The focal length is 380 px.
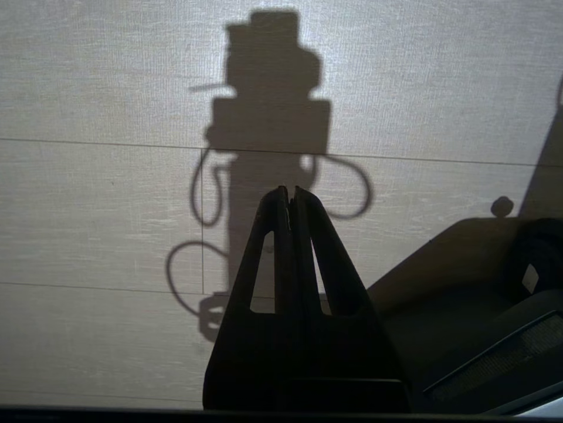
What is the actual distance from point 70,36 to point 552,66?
0.509m

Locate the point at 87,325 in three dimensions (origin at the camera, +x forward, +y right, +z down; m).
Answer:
(0.520, -0.278, 0.162)

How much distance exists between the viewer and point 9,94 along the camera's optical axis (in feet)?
1.320

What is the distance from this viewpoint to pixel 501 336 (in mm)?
314

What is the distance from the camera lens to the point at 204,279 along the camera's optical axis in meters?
0.496

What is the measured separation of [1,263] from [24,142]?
0.587 ft

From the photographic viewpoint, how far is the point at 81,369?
55.1cm

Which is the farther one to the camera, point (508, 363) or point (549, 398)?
point (508, 363)

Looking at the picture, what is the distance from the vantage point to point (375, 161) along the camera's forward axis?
1.474 ft

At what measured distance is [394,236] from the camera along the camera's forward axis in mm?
486

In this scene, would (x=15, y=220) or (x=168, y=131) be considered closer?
(x=168, y=131)

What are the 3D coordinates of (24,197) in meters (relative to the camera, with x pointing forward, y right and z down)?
(0.447, -0.319, -0.018)

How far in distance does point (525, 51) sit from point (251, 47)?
28.6 centimetres

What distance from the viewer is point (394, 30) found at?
39.9 centimetres

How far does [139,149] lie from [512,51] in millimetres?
416

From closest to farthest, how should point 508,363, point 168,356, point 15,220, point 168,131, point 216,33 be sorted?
point 508,363, point 216,33, point 168,131, point 15,220, point 168,356

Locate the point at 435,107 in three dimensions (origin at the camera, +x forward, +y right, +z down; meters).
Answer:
(0.431, 0.168, -0.114)

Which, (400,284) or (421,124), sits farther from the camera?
(400,284)

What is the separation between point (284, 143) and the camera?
43.6cm

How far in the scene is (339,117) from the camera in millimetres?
429

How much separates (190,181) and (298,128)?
0.463 feet

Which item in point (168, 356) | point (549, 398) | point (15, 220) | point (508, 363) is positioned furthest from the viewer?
point (168, 356)

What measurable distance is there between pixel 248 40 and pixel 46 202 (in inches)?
12.28
